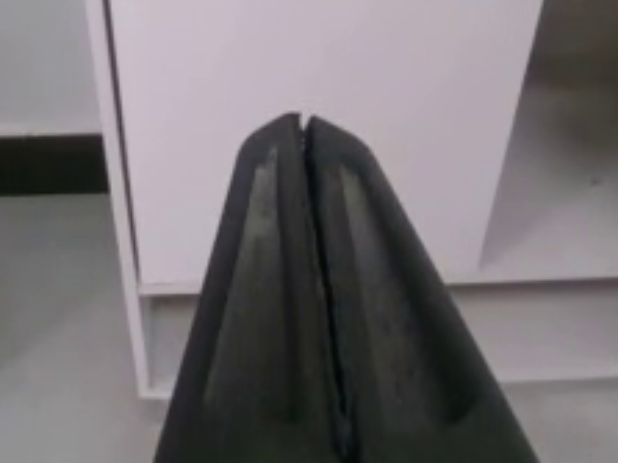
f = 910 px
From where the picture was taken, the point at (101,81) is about 20 inches away.
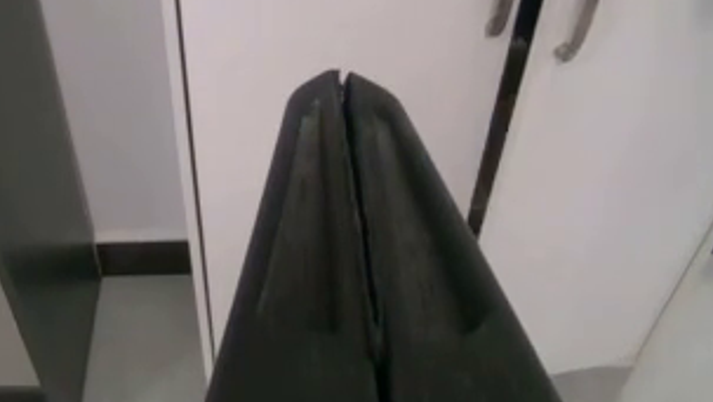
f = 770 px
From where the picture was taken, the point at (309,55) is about 23 inches away.
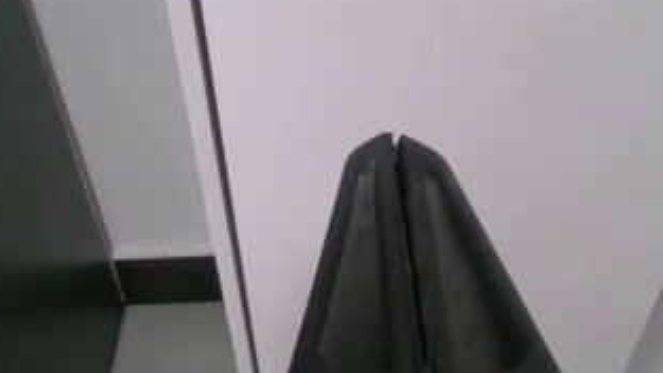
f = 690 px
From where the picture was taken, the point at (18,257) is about 20 inches away.
